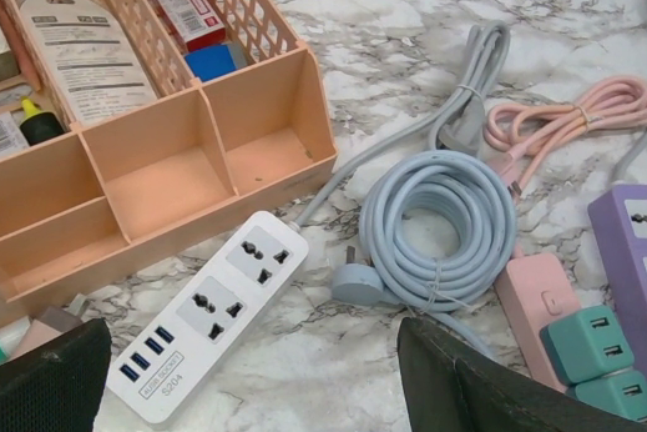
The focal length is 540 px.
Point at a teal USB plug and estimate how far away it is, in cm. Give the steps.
Pixel: (585, 343)
Opposite edges: (552, 361), (622, 330)
Apparent size = √((622 - 552)² + (361 - 330)²) = 77 px
True size ≈ 4.7 cm
Depth = focal length × true size / apparent size = 540 × 4.7 / 77 = 33.0 cm
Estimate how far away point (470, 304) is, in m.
0.405
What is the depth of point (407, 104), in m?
0.472
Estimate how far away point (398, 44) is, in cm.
49.8
